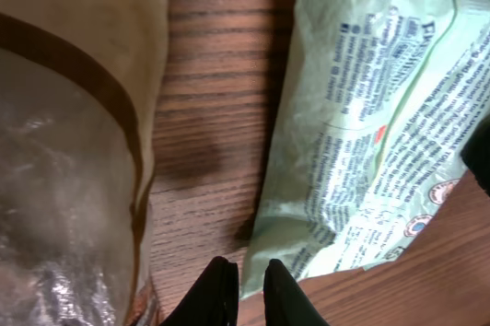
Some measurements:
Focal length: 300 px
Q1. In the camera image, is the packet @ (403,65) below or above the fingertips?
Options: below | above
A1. above

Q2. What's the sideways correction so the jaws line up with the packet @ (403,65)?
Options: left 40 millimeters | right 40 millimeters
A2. right 40 millimeters

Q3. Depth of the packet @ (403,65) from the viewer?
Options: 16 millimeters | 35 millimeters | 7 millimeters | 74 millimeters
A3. 74 millimeters

